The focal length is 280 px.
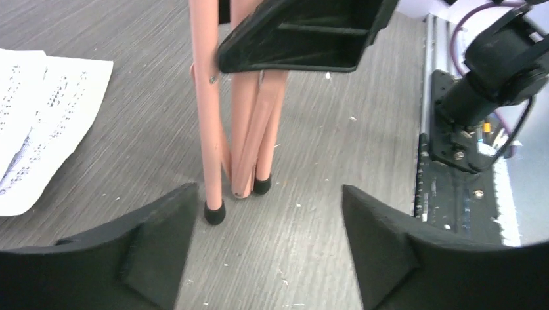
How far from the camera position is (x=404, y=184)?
346 millimetres

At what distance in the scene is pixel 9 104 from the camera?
28.8cm

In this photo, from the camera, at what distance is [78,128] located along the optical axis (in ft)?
0.950

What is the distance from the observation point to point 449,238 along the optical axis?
0.078m

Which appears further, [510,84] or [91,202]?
[510,84]

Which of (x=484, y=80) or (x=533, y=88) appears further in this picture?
(x=484, y=80)

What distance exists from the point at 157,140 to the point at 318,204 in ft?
0.614

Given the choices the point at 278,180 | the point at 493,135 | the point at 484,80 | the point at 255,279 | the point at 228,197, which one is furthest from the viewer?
the point at 493,135

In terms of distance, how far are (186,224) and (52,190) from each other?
0.202 metres

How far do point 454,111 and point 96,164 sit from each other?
1.483 feet

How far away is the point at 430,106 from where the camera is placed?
432 millimetres

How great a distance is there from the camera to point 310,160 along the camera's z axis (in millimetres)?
335

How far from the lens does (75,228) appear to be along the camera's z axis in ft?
0.790

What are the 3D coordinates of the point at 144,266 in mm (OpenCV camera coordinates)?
(-41, 35, 89)

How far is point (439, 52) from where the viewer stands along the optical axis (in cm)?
53.8

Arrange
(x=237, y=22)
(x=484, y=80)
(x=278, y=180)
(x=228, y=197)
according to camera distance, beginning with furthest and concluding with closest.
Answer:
(x=484, y=80) → (x=278, y=180) → (x=228, y=197) → (x=237, y=22)

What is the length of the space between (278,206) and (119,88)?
23.1 centimetres

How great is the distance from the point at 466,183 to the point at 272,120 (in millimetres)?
303

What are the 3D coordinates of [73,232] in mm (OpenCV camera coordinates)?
(-171, 67, 239)

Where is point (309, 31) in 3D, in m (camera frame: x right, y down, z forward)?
(0.018, -0.063, 0.145)

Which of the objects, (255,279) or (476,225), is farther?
(476,225)

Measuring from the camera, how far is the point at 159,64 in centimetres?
36.5

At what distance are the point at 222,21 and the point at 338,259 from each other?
0.232 metres
